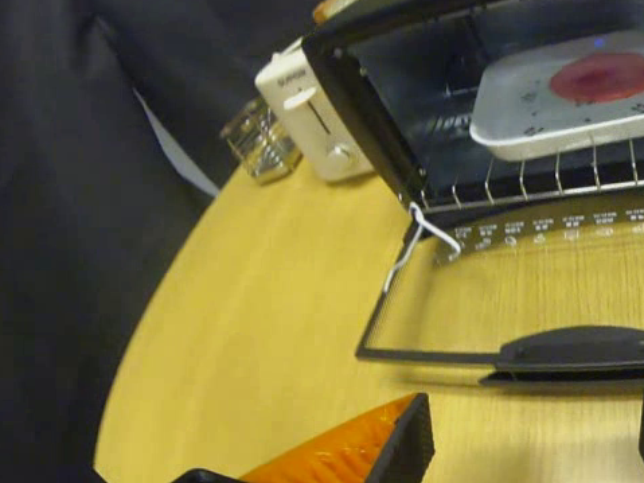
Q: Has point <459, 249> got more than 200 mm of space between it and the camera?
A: yes
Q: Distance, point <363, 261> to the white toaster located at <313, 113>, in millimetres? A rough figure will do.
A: 164 mm
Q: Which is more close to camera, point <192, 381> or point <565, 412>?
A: point <565, 412>
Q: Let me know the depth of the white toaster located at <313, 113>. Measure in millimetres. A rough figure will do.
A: 394 mm
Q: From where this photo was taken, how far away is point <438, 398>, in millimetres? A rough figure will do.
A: 223 mm
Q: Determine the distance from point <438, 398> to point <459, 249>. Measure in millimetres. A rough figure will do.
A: 124 mm
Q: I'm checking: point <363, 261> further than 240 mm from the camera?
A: yes
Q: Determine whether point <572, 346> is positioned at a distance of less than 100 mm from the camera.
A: no
